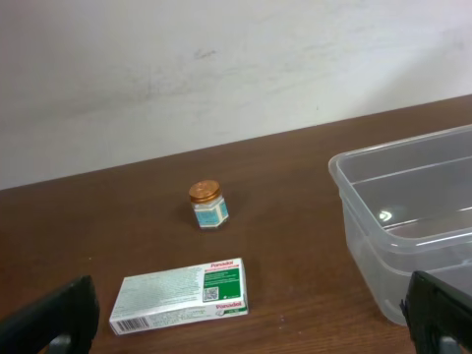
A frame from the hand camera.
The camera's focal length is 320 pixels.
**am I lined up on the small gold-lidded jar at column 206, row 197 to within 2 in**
no

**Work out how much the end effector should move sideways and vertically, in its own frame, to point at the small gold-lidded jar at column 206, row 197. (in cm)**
5.8 cm to the left, then 11.9 cm down

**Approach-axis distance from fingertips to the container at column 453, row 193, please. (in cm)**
21.2 cm

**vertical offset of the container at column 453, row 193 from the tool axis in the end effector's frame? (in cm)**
8.3 cm down

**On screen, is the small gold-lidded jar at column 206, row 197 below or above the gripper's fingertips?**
above

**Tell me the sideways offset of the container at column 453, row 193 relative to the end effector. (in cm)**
20.2 cm to the right

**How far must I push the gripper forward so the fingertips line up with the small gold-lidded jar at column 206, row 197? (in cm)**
26.7 cm

